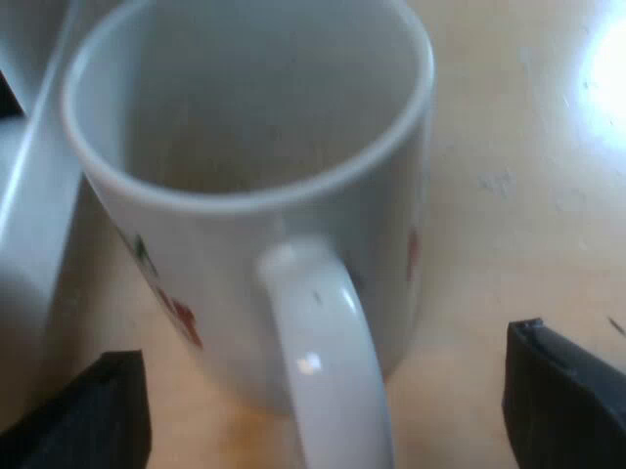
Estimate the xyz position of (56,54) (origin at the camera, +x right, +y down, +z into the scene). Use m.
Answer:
(-0.094, -0.068, 0.214)

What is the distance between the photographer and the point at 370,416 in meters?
0.108

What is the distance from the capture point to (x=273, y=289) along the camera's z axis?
0.372ft

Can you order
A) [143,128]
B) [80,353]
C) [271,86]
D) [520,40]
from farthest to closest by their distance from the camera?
1. [520,40]
2. [80,353]
3. [271,86]
4. [143,128]

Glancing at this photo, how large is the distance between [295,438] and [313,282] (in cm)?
8.5

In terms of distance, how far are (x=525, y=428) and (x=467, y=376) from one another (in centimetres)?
8.4

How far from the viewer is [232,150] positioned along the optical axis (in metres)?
0.192

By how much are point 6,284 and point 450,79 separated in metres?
0.198

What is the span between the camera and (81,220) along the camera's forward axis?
0.234 metres

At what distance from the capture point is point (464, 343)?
0.629 feet

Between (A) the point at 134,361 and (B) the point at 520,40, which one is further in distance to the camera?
(B) the point at 520,40

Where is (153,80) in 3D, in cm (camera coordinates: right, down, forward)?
(-4.4, -4.3, 15.7)

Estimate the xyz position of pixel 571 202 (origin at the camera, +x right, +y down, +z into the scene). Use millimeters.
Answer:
(93, -16, 223)

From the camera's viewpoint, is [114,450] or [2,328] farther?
[2,328]

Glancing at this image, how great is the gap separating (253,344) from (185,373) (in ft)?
0.175

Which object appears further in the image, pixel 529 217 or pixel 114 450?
pixel 529 217

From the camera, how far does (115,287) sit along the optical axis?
214 mm

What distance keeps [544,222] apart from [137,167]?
0.472ft

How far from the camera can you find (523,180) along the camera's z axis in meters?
0.232

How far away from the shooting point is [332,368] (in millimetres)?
105

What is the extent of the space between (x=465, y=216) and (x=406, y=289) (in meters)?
0.070

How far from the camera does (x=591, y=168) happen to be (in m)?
0.233

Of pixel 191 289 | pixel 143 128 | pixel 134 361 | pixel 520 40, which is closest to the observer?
pixel 134 361
